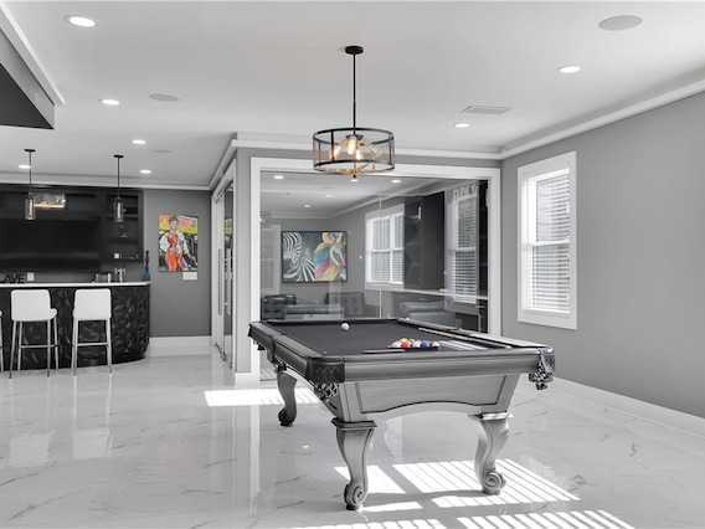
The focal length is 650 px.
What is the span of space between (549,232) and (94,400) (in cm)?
464

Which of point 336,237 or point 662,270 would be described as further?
point 336,237

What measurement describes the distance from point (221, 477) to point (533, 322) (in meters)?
4.03

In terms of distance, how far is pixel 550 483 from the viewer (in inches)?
139

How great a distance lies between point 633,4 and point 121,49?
3.01 metres

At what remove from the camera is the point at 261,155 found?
6.67m

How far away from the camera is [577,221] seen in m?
5.96

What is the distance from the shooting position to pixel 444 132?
653 cm

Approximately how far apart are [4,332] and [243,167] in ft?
11.4

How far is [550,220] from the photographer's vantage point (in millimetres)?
6477

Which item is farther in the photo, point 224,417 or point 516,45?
point 224,417

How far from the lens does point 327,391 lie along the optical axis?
2.85m

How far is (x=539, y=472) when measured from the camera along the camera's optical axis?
374 cm

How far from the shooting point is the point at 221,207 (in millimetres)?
8987

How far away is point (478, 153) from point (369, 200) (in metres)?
1.34

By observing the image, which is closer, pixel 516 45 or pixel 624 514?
pixel 624 514

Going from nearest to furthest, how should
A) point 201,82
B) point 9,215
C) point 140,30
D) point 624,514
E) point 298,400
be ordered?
point 624,514, point 140,30, point 201,82, point 298,400, point 9,215

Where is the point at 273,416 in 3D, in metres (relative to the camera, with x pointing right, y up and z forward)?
(-0.63, -1.22, 5.20)

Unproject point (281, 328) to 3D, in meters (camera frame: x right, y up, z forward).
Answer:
(-0.52, -0.46, 4.68)

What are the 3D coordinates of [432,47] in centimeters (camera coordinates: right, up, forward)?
(50, 136, 406)

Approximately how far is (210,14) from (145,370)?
205 inches

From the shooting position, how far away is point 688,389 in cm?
467

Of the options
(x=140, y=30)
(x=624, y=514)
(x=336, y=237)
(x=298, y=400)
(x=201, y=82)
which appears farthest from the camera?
(x=336, y=237)
